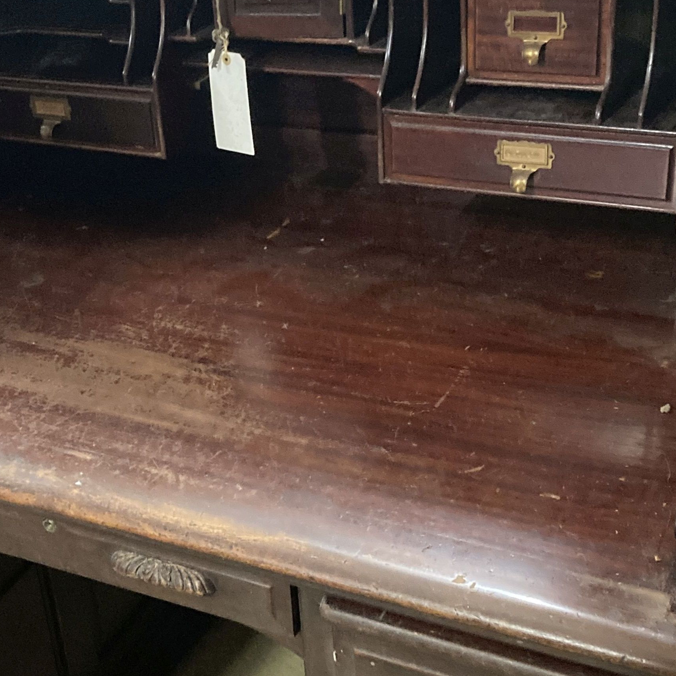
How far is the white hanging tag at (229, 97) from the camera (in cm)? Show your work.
Endpoints: (227, 51), (237, 153)
True size ≈ 12.8 cm
Size in pixels = √((237 − 227)² + (153 − 51)²) = 102 px
Focal length ≈ 1250 px
Depth = focal length × true size ÷ size in pixels = 1250 × 12.8 ÷ 102 = 156.9 cm
